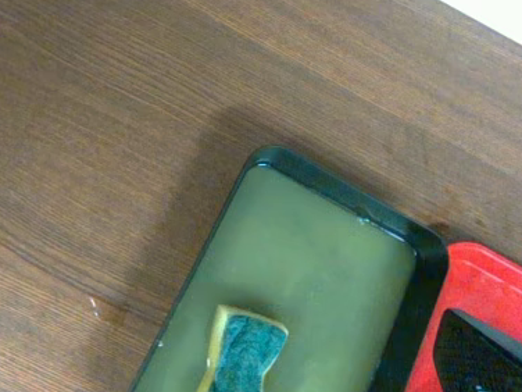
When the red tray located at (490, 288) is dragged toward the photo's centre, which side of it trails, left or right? right
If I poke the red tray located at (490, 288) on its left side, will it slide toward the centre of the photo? no
